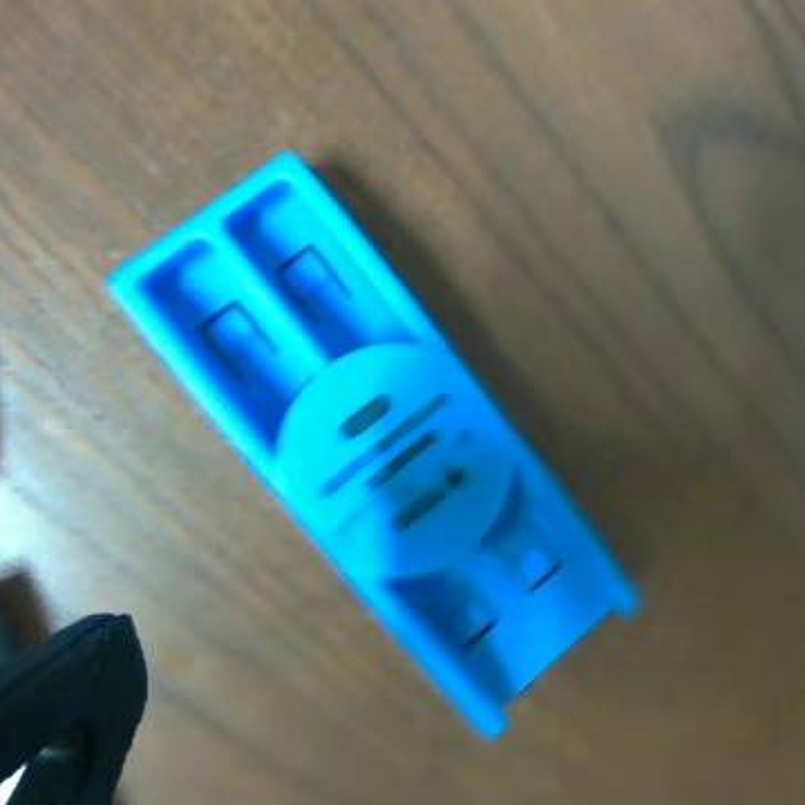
What distance is the blue whiteboard duster from the camera at?
A. 163 millimeters
B. 91 millimeters
=> A. 163 millimeters
Looking at this picture, how long is the blue whiteboard duster?
A. 137 millimeters
B. 58 millimeters
C. 89 millimeters
D. 211 millimeters
=> A. 137 millimeters
Before I do anything, I need to know how wide the blue whiteboard duster is.
A. 111 millimeters
B. 50 millimeters
=> B. 50 millimeters
